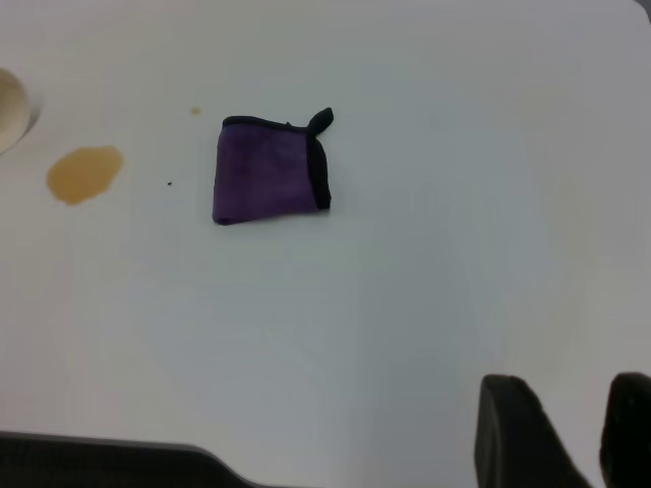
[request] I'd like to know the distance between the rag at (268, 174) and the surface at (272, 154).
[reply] It comes to 1.0 inches.
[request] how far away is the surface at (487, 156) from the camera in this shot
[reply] I'd estimate 23.7 inches.
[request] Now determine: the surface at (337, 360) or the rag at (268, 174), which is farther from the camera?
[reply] The rag at (268, 174) sits farther back.
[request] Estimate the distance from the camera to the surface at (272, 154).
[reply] Somewhere near 23.0 inches.
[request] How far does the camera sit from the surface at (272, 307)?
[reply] Depth: 20.4 inches.
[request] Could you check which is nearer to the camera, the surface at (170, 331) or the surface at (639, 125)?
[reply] The surface at (170, 331) is closer to the camera.
